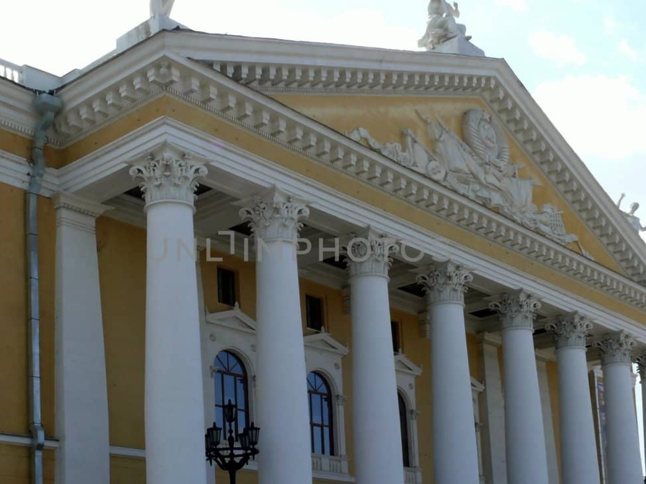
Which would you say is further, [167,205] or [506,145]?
[506,145]

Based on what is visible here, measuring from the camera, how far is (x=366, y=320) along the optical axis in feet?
65.1

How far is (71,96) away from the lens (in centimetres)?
1780

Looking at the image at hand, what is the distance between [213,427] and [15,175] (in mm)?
4728

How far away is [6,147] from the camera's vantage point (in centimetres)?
1753

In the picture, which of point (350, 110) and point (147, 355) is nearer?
point (147, 355)

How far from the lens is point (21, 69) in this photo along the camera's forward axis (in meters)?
18.0

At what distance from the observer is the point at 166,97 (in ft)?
55.3

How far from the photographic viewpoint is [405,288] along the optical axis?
84.0 feet

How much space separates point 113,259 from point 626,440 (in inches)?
563

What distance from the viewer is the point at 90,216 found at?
60.2 ft

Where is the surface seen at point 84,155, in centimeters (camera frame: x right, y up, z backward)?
(-358, 131, -1784)

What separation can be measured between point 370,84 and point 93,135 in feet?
17.2

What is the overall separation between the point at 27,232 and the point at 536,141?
12.4 metres

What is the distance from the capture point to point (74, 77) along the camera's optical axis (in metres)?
18.1

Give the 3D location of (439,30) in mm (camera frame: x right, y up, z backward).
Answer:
(2427, 4417, -24983)

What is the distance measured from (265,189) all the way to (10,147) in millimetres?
3841

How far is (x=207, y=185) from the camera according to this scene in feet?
58.9

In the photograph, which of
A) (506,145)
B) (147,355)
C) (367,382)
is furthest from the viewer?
(506,145)

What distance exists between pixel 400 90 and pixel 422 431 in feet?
26.7

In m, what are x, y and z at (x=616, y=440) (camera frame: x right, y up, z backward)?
(6.79, -4.60, -27.80)

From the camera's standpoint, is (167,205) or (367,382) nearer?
(167,205)

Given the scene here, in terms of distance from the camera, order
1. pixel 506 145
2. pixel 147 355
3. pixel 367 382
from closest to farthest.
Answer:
1. pixel 147 355
2. pixel 367 382
3. pixel 506 145
